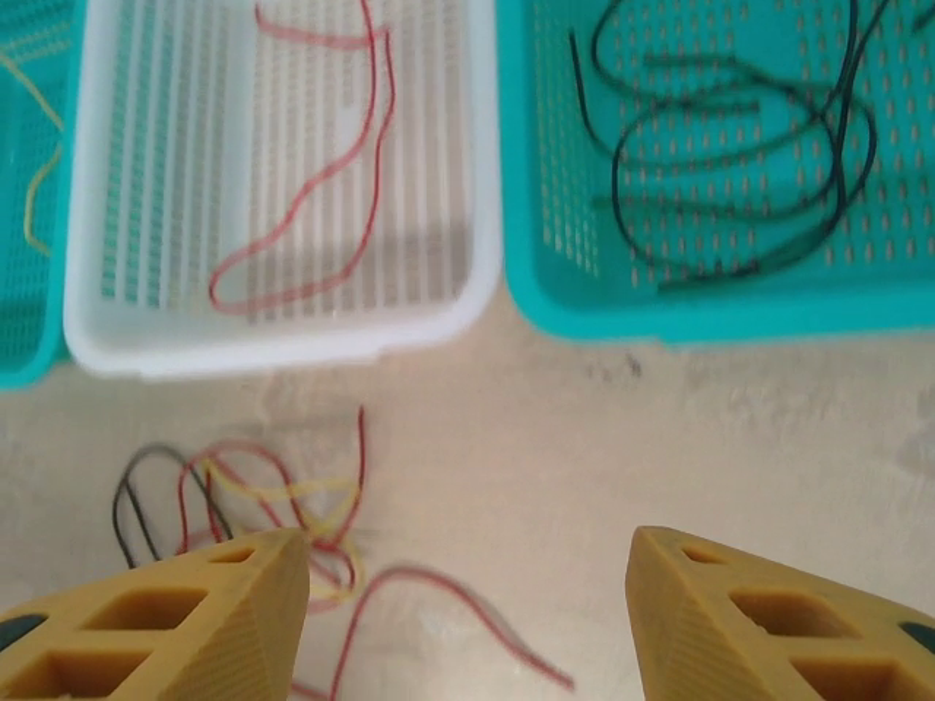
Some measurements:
How far must the end effector travel sideways and vertically to aim directly at the white basket at (209, 117) in centimeters? Reply in plain English. Go 19.3 centimeters to the left and 3.4 centimeters up.
find the forward offset of the teal basket at (579, 284) from the fingertips along the gripper's pointing direction
Report lengths in centimeters. Reply in plain English. 20.4 centimeters from the fingertips.
Am I to the right of the teal basket at (579, 284), meaning I should slide left? True or false? False
Along the approach vector, what's the offset from the TCP to the white basket at (209, 117) in centimeters? Reply in plain English. Close to 38.2 centimeters.
